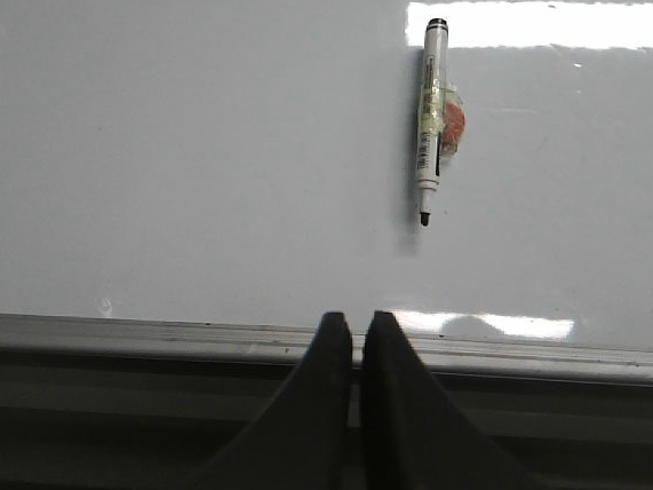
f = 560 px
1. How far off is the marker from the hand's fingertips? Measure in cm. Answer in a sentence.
The marker is 24.7 cm away.
